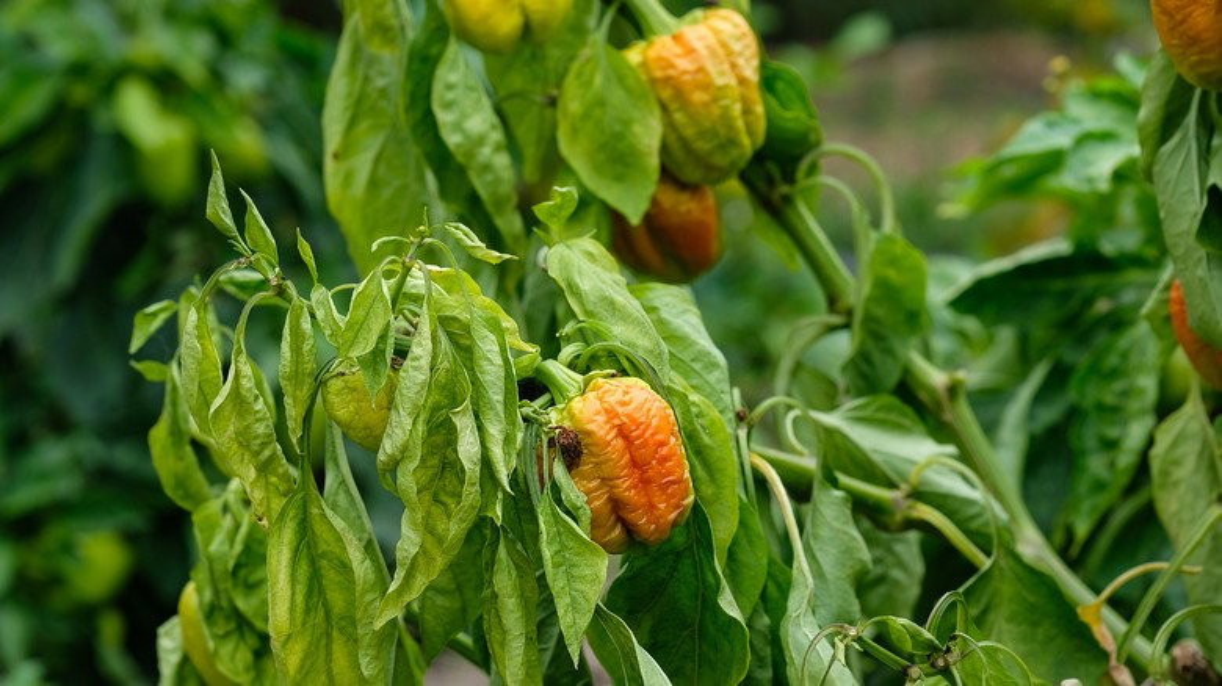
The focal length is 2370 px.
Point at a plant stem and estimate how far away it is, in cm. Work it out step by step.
Location: (940, 406)
Edge pixels: (748, 176), (1142, 664)
Size in pixels = sqrt((1142 - 748)^2 + (664 - 176)^2) = 627 px
Real size: about 34.2 cm
Distance from the camera = focal length * real size / size in pixels = 2370 * 34.2 / 627 = 129.3 cm
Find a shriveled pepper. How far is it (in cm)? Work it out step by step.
Location: (622, 458)
Edge pixels: (553, 361), (660, 542)
Size in pixels = sqrt((660 - 553)^2 + (542 - 361)^2) = 210 px
Real size: about 8.6 cm
Distance from the camera = focal length * real size / size in pixels = 2370 * 8.6 / 210 = 97.1 cm
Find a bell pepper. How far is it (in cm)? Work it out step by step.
Location: (671, 232)
Edge pixels: (621, 260), (716, 209)
Size in pixels = sqrt((716 - 621)^2 + (260 - 209)^2) = 108 px
Real size: about 5.7 cm
Distance from the camera = focal length * real size / size in pixels = 2370 * 5.7 / 108 = 125.1 cm
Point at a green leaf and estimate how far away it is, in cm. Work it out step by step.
Location: (431, 461)
Edge pixels: (397, 614), (428, 298)
Size in pixels = sqrt((428 - 397)^2 + (614 - 298)^2) = 318 px
Real size: about 12.5 cm
Distance from the camera = focal length * real size / size in pixels = 2370 * 12.5 / 318 = 93.2 cm
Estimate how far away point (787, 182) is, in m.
1.280
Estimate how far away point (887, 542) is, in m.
1.209
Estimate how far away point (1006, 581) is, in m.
1.140
